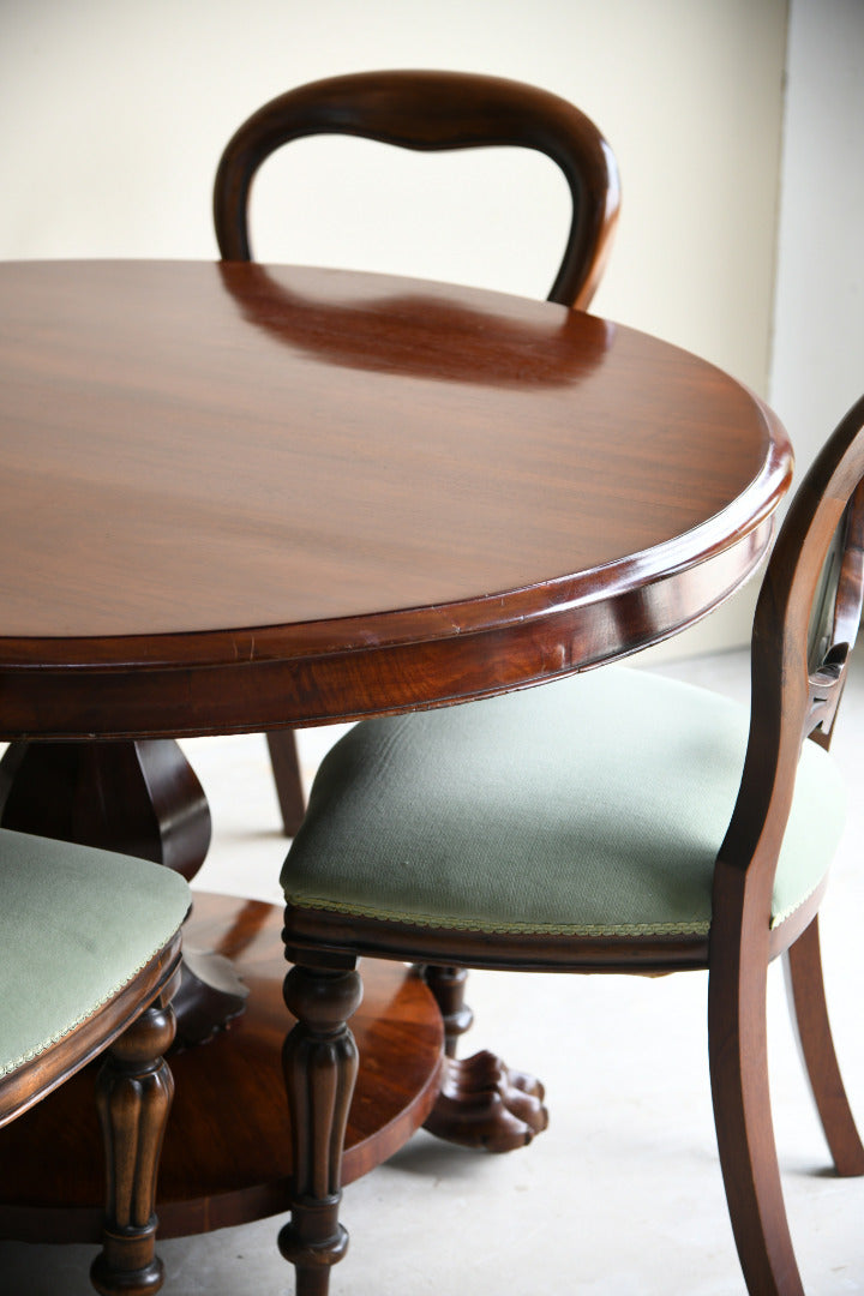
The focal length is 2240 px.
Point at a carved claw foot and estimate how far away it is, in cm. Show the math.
Position in the image: (487, 1104)
Opposite edges: (438, 1098), (549, 1115)
Apparent size = √((549 - 438)² + (1115 - 1098)²) = 112 px
Real size ≈ 11.0 cm
Depth = focal length · real size / apparent size = 2240 · 11.0 / 112 = 220.0 cm
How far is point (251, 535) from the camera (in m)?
1.651
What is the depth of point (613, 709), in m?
2.007
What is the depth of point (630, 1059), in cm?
236.6
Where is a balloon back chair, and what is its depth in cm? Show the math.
Position in the image: (425, 129)
Opposite edges: (286, 828), (461, 77)
Apparent size = √((461 - 286)² + (828 - 77)²) = 771 px
Real size ≈ 85.4 cm
Depth = focal length · real size / apparent size = 2240 · 85.4 / 771 = 248.1 cm
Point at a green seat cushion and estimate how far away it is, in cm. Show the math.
Position in the image: (550, 811)
Opposite edges: (297, 835), (841, 792)
Apparent size = √((841 - 297)² + (835 - 792)²) = 546 px
Real size ≈ 45.3 cm
Depth = focal length · real size / apparent size = 2240 · 45.3 / 546 = 185.8 cm
